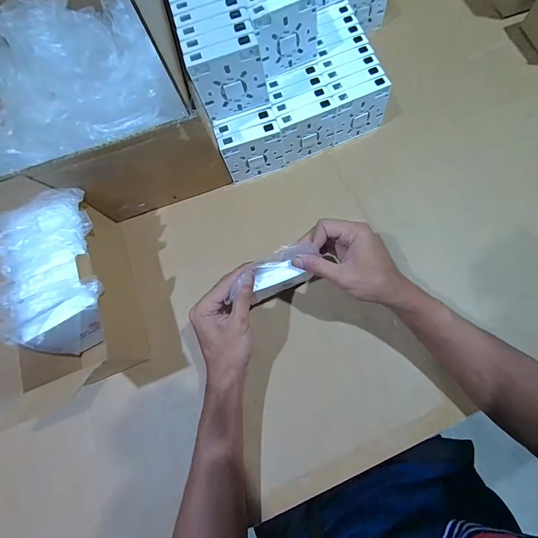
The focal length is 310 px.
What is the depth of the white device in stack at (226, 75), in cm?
38.5
